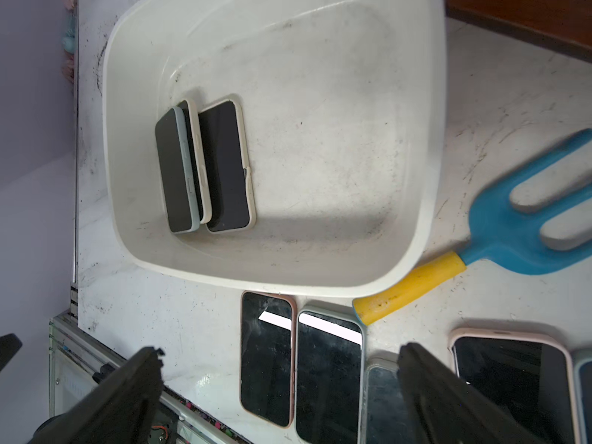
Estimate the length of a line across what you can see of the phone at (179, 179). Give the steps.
True span: about 14.8 cm
Opposite edges: (169, 110), (187, 231)
Apparent span = sqrt((187 - 169)^2 + (231 - 110)^2) = 122 px
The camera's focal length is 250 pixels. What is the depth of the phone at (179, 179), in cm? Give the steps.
Depth = focal length * true span / apparent span = 250 * 14.8 / 122 = 30.3 cm
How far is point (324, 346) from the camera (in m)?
0.27
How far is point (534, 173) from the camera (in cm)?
19.0
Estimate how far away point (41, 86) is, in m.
0.50
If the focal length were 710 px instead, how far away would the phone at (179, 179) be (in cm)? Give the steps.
Depth = focal length * true span / apparent span = 710 * 14.8 / 122 = 86.1 cm
